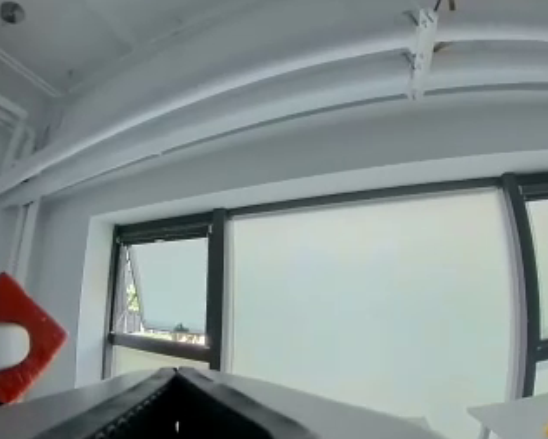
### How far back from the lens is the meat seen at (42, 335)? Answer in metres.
Maybe 0.104 m.

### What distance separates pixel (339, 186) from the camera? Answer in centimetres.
The depth is 141.4 cm.

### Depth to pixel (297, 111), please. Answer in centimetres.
It's roughly 113.5 cm from the lens.

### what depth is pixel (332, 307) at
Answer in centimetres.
The camera is 141.1 cm from pixel (332, 307).

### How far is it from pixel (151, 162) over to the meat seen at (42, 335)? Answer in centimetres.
It comes to 152.4 cm.

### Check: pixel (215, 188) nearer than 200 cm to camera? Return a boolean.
true

